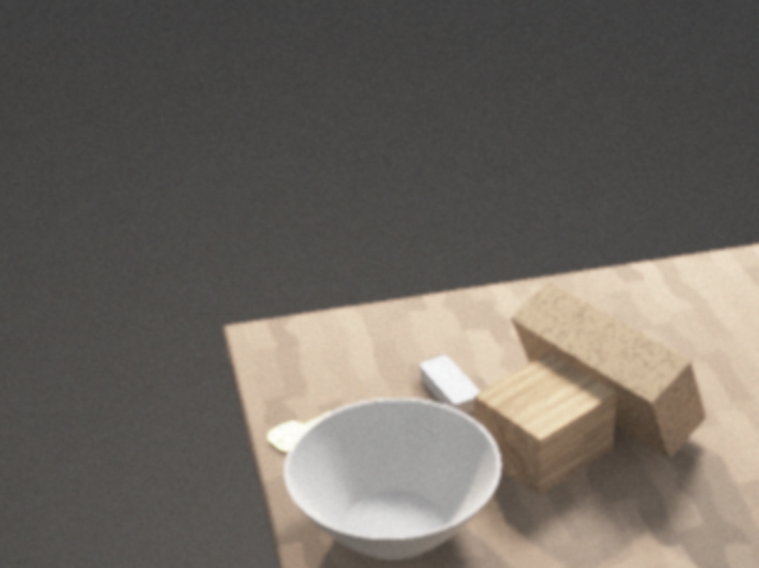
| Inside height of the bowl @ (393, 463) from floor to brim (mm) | 52 |
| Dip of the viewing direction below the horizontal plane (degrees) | 33 |
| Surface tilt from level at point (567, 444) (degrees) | 90 |
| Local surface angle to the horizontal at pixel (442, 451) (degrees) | 54 |
